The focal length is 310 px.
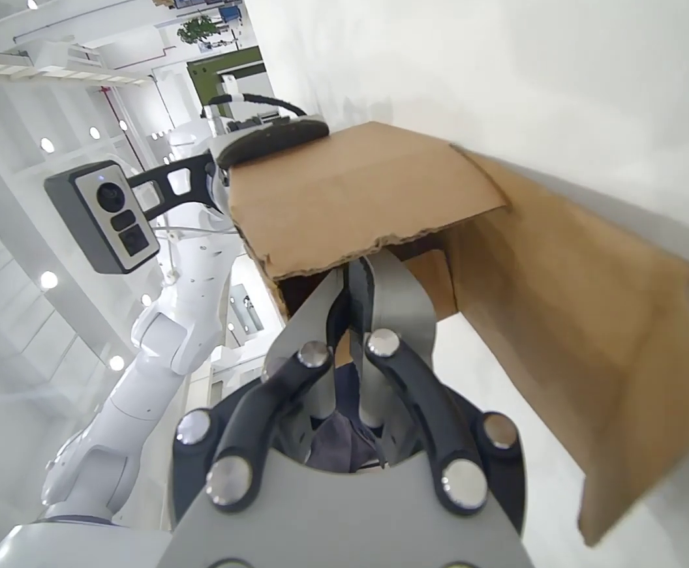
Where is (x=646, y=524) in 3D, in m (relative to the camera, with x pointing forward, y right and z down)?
(0.082, 0.090, 0.073)

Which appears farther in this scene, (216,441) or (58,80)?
(58,80)

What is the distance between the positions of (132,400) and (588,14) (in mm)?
606

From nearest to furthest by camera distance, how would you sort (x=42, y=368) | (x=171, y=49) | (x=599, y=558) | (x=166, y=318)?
(x=599, y=558) → (x=166, y=318) → (x=42, y=368) → (x=171, y=49)

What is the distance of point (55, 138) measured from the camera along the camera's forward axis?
514.8 centimetres

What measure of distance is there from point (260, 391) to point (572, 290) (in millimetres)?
81

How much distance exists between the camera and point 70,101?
5604mm

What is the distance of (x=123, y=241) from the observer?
7.64 inches

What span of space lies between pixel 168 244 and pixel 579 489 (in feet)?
1.346

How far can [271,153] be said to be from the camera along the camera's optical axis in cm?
14.5

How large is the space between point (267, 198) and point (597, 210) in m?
0.096

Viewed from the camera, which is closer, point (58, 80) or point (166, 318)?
point (166, 318)

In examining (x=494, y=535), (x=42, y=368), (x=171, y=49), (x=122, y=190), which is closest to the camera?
(x=494, y=535)

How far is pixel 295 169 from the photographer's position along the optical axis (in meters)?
0.121

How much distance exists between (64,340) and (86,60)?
15.902 feet

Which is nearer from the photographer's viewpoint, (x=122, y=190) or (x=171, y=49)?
(x=122, y=190)

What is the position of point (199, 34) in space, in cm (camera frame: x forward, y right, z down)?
(496.5, -251.8, -428.4)

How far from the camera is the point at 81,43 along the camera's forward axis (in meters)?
4.574

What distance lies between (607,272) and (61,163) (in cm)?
747.1

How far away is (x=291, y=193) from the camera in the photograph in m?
0.108

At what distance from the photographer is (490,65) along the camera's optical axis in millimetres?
77

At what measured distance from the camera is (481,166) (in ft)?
0.314

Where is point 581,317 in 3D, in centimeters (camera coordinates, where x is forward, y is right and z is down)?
(7.4, 6.0, 0.9)
